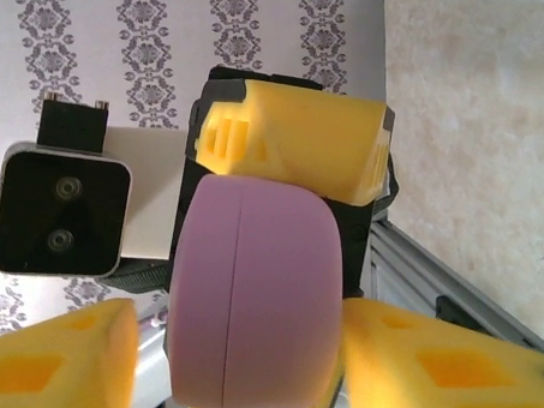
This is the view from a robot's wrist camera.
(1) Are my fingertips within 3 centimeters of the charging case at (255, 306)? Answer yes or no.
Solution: Yes.
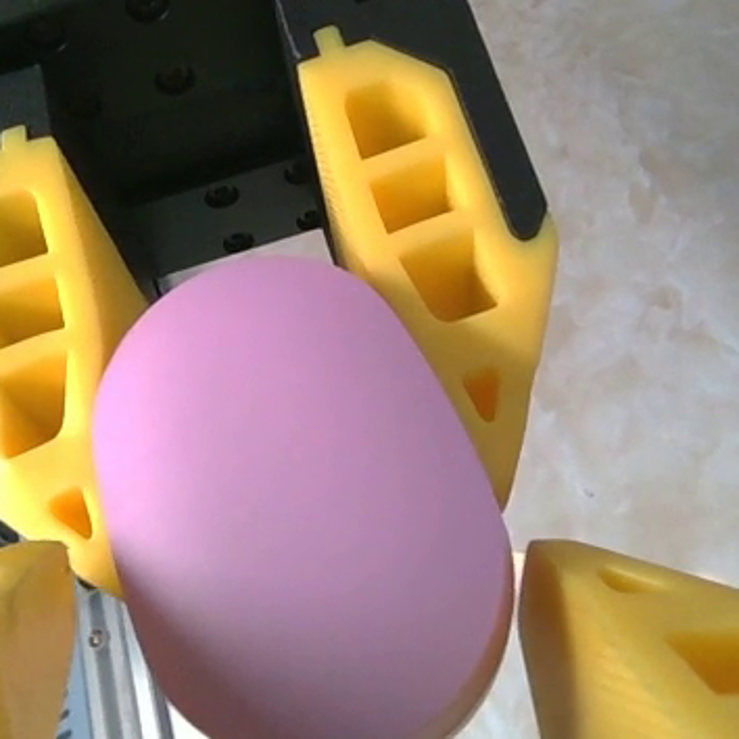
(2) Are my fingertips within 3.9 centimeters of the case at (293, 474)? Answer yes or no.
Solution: Yes.
